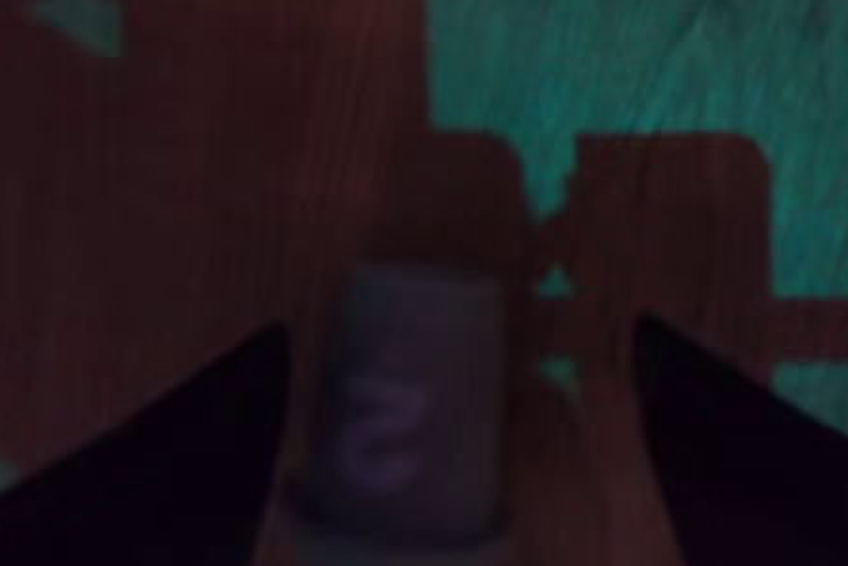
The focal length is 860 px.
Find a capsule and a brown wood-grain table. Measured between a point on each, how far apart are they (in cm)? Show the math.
Capsule: pixel (404, 425), depth ≈ 12.9 cm
Brown wood-grain table: pixel (761, 56), depth ≈ 13.7 cm
Offset across the image ≈ 8.0 cm
Depth offset = 13.7 − 12.9 = 0.8 cm
Total distance = √(offset across the image² + depth offset²) = √(8.0² + 0.8²) = 8.0 cm
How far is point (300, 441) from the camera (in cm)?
15.4
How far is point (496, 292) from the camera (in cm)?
14.2
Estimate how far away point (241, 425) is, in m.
0.104
